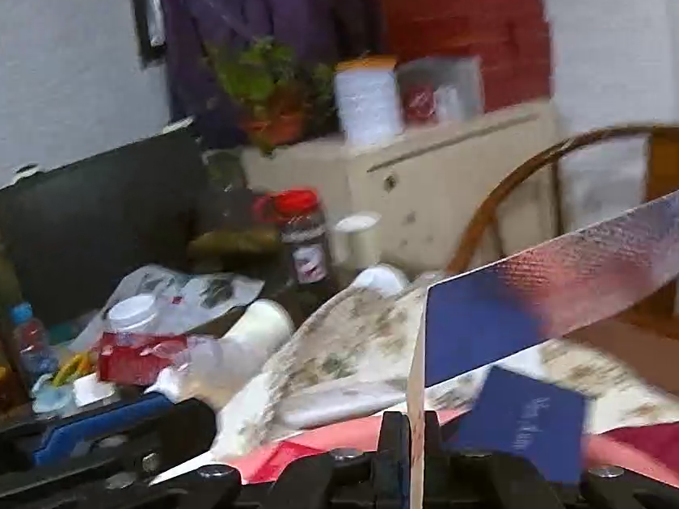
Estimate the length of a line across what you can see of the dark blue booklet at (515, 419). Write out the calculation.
Real size ≈ 5.9 cm
Edges: (472, 405), (582, 441)
Size in pixels = √((582 − 472)² + (441 − 405)²) = 116 px
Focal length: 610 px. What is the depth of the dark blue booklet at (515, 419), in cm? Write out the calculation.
Distance from the camera = focal length × real size / size in pixels = 610 × 5.9 / 116 = 31.0 cm
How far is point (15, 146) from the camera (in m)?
1.256
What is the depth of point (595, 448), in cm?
36.0
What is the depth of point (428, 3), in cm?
128.4
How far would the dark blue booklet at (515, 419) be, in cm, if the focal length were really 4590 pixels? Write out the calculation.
Distance from the camera = focal length × real size / size in pixels = 4590 × 5.9 / 116 = 233.5 cm
